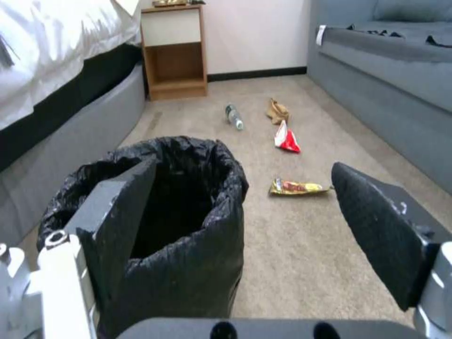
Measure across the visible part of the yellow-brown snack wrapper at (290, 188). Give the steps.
True size ≈ 16.8 cm
Endpoints: (271, 186), (321, 193)
Size in the image = √((321 - 271)² + (193 - 186)²) = 50 px
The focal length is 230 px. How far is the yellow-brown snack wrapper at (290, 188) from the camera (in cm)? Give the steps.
Distance from the camera = focal length × true size / size in the image = 230 × 16.8 / 50 = 77.3 cm
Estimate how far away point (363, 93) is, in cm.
110.2
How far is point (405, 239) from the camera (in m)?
0.084
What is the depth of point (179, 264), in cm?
23.6
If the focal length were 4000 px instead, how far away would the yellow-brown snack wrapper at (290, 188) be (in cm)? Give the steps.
Distance from the camera = focal length × true size / size in the image = 4000 × 16.8 / 50 = 1344.0 cm
